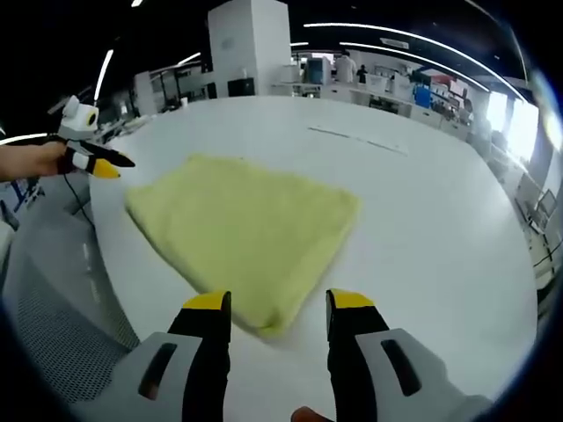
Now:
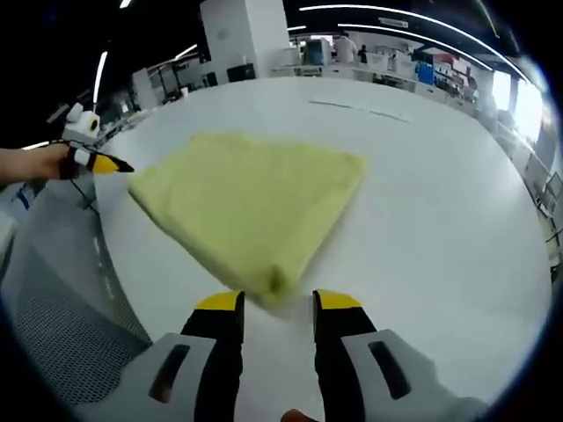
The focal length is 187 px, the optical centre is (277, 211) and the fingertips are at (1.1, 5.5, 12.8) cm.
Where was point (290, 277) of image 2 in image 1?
[286, 315]
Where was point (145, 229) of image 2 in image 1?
[143, 252]
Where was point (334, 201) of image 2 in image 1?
[329, 242]
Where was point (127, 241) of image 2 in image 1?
[125, 262]
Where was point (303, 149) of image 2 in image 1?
[299, 184]
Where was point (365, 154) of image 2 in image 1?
[360, 189]
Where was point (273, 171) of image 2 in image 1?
[266, 205]
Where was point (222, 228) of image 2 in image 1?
[217, 261]
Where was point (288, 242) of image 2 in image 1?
[282, 281]
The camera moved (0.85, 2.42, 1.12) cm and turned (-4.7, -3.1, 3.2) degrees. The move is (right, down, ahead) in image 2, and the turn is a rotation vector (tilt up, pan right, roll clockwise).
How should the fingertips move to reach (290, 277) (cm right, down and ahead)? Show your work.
Same point in image 1: (286, 315)
Lens distortion: too large to triangulate
Depth by eye ≈ 13.9 cm
Right of the camera ≈ 1.0 cm
Down from the camera ≈ 5.1 cm
Offset = (right, down, depth) - fingertips = (1.0, 5.1, 13.9) - (1.1, 5.5, 12.8) = (-0.1, -0.4, 1.1) cm
Between the fingers? maybe
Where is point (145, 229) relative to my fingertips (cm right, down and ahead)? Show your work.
Same point in image 1: (143, 252)
Lens distortion: too large to triangulate
Depth by eye ≈ 20.6 cm
Right of the camera ≈ -17.9 cm
Down from the camera ≈ 2.5 cm
Offset = (right, down, depth) - fingertips = (-17.9, 2.5, 20.6) - (1.1, 5.5, 12.8) = (-19.0, -3.0, 7.8) cm
Between the fingers? no
